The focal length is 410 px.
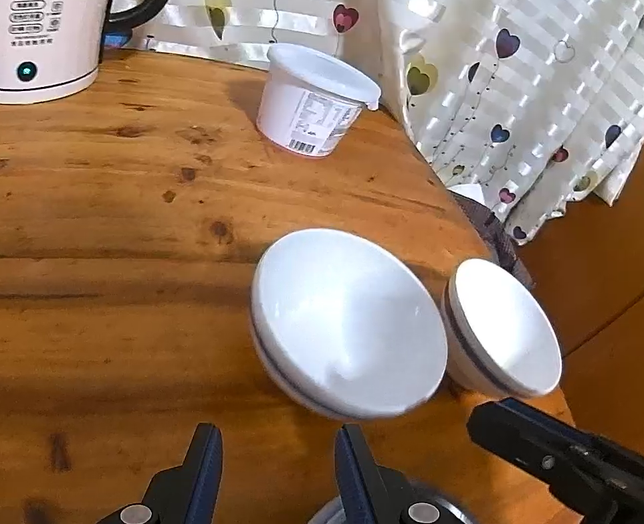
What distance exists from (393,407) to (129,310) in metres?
0.15

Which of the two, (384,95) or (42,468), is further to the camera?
(384,95)

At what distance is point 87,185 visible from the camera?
26.4cm

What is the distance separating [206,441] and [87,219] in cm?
20.8

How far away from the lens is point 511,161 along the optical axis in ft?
2.92

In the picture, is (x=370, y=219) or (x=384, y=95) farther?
(x=384, y=95)

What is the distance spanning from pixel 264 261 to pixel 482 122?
2.660 feet

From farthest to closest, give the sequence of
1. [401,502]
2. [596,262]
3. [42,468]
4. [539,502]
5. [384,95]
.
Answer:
[596,262] → [384,95] → [539,502] → [42,468] → [401,502]

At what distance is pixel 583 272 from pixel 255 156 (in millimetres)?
886

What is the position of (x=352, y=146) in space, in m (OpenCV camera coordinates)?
(0.038, -0.140, 0.481)

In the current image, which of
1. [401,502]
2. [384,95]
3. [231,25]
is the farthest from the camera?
[384,95]

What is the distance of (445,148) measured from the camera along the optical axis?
869mm

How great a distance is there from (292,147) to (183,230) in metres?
0.17

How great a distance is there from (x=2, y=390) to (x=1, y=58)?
312 millimetres

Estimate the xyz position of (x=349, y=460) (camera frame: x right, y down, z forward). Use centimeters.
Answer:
(0.8, 5.0, 9.6)

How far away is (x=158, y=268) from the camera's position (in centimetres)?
24.4

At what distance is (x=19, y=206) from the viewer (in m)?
0.23

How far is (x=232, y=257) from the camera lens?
27.6 centimetres

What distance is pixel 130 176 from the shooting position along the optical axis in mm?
289

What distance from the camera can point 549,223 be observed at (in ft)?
3.16

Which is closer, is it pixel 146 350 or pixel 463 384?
pixel 146 350

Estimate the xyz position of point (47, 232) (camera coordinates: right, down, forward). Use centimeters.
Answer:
(-17.5, -2.6, 22.3)

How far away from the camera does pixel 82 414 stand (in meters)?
0.17
